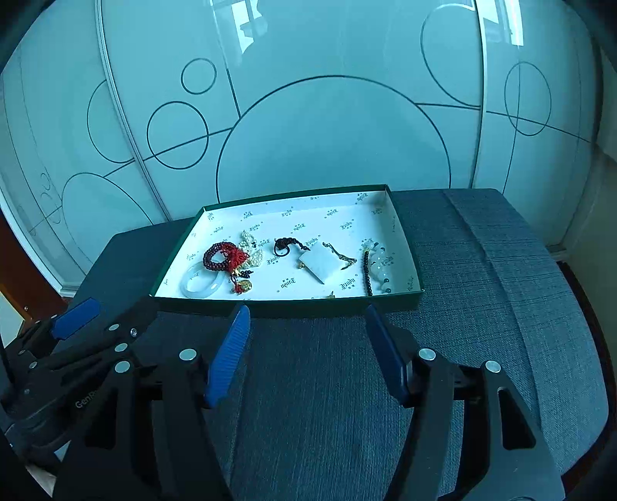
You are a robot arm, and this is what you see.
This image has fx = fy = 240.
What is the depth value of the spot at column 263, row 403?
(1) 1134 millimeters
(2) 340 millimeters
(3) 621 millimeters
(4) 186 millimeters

4

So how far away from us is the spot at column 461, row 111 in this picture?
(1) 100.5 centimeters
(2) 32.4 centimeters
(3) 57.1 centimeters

2

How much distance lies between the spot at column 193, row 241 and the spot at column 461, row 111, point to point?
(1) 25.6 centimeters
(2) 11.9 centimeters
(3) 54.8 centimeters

3

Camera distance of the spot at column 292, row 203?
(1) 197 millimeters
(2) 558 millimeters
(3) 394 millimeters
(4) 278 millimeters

3

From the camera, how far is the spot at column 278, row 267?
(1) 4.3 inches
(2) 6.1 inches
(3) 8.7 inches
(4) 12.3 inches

4

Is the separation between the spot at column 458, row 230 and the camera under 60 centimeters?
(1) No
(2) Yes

2

